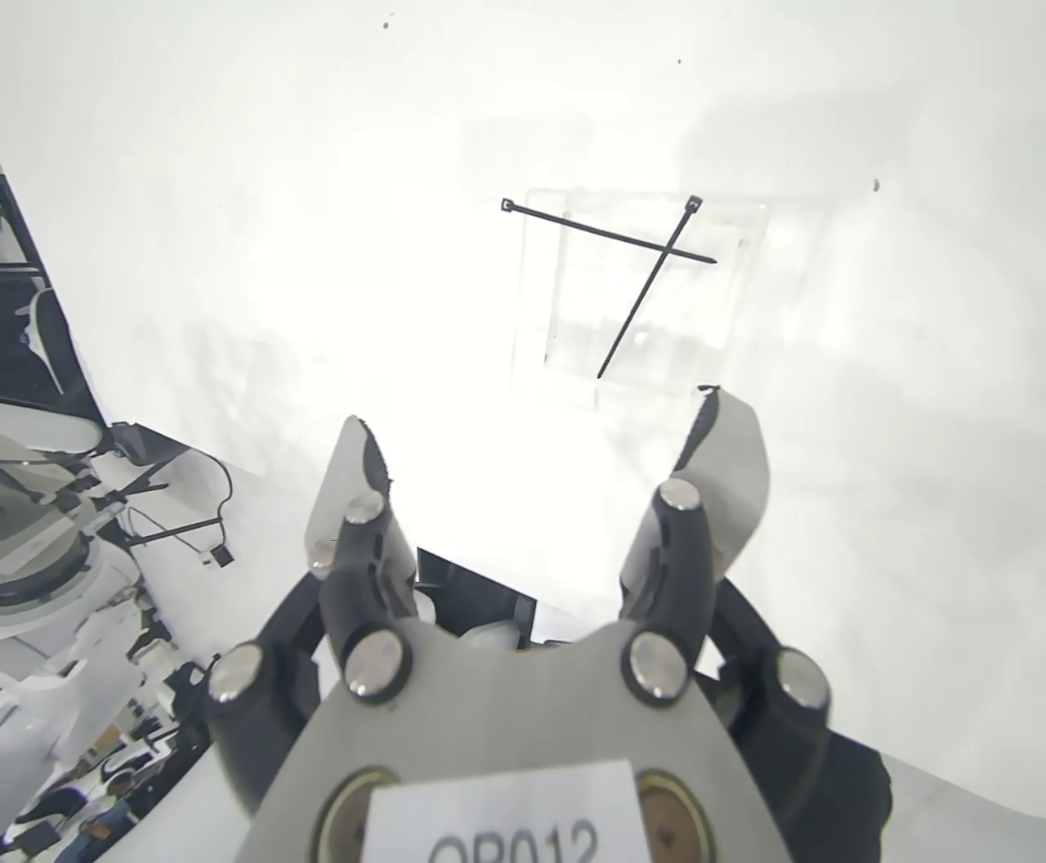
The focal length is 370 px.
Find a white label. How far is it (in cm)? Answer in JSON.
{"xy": [578, 813], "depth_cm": 4.3}
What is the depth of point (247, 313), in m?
0.32
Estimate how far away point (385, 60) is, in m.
0.20
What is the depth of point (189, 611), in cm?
311.1
